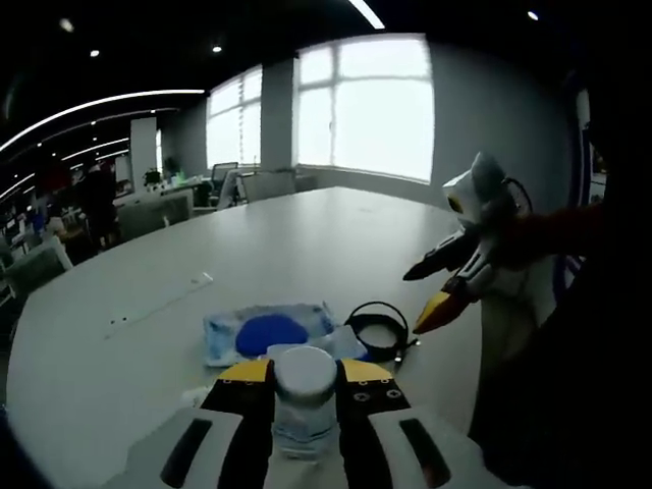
| farther of the point at x=315, y=79 and the white table at x=295, y=245 | point at x=315, y=79 |
| direct distance the point at x=247, y=222–the white table at x=295, y=245 (inches) | 12.4 |
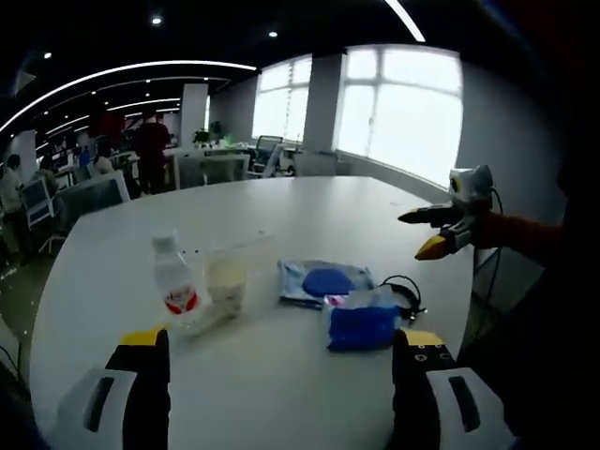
| farther of the paper cup at x=226, y=281 and the white table at x=281, y=211 | white table |
| direct distance the paper cup at x=226, y=281–the blue tissue pack at x=361, y=323 (inches) | 8.9 |
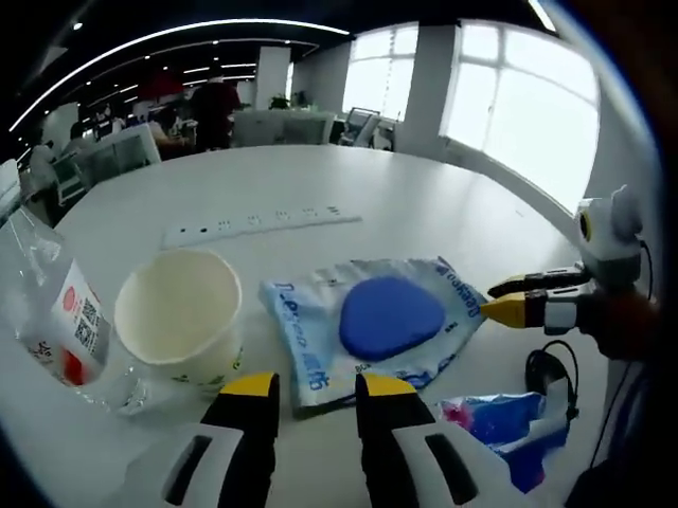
| farther of the point at x=475, y=340 and the bench at x=424, y=212 | bench at x=424, y=212 |
| direct distance the blue-and-white pouch at x=371, y=323–the point at x=416, y=121 (inches) | 127.9 |
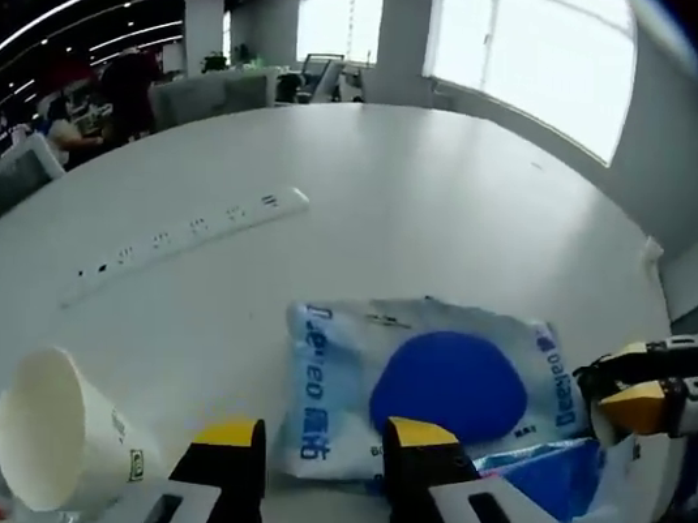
| farther of the white round worktop at x=482, y=194 and the pale blue plastic packet at x=423, y=384 | white round worktop |
| direct distance the pale blue plastic packet at x=423, y=384–the point at x=281, y=429 (inches) | 3.5 |
